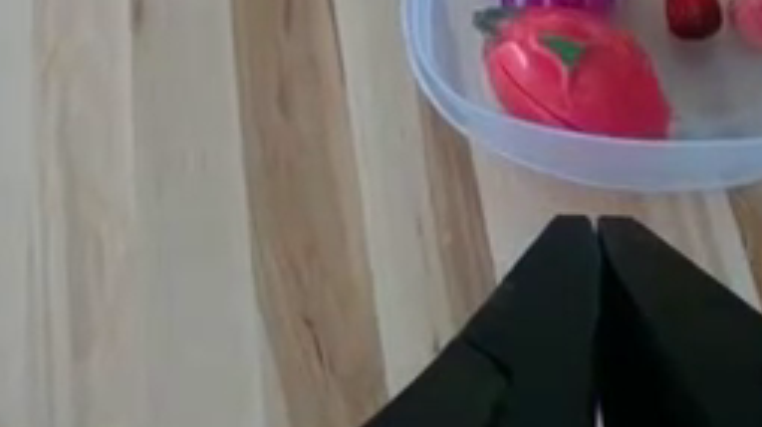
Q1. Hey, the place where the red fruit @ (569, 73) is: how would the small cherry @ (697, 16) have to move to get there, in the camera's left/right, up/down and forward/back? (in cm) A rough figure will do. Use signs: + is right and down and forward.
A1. -5, +2, -3

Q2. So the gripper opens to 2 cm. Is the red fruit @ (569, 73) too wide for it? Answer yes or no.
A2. yes

